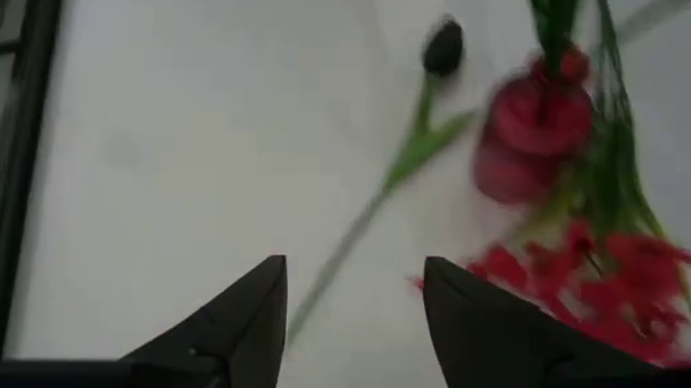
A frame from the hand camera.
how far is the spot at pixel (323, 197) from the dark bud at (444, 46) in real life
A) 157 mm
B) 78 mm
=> A
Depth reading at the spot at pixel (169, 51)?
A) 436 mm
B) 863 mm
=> A
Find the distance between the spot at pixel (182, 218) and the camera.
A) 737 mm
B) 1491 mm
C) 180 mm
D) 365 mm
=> D
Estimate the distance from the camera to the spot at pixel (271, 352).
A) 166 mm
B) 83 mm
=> B
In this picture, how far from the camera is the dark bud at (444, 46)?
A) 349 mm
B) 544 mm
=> A
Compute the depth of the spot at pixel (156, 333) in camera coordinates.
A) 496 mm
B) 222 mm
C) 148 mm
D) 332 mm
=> D
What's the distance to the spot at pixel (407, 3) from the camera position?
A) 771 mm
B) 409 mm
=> B
